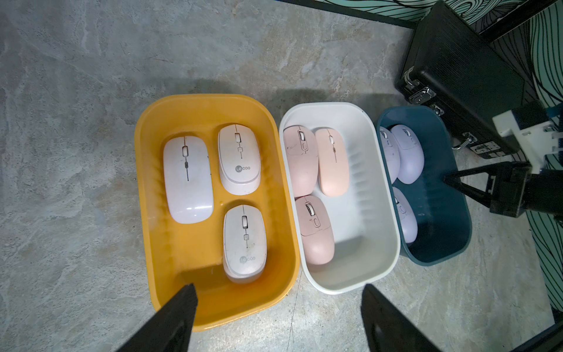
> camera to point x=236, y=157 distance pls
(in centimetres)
27.5 cm
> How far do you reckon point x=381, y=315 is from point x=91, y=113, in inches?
14.2 in
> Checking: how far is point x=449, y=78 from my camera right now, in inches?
15.3 in
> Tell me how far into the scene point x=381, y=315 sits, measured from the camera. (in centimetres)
7.5 cm
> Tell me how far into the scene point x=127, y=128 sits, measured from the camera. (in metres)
0.268 m
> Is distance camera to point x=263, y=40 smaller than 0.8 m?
yes
